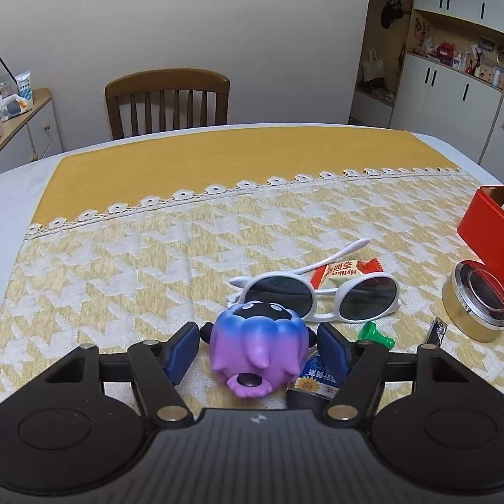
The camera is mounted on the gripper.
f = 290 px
Prompt: Across the image, toward the small green pawn, which way does the red box at [492, 226] need to go? Left or right?
Response: left

Prompt: Is the purple toy farther from the camera than the red box at [492, 226]? Answer farther if so, closer if not.
Response: closer

Prompt: For a robot that picked up the small green pawn, which way would it carry it to reach the purple toy, left or right in the frame?
Response: left

Prompt: Please say whether the purple toy is narrow enough for gripper fingers that open to 8cm. Yes or no?
Response: yes

Prompt: Considering only the image's vertical axis, to reach the small green pawn, which way does the red box at [492, 226] need to move?
Response: down

Prompt: If the robot picked up the purple toy and carried it over to the red box at [492, 226], would it move up or down in the image?
Response: up

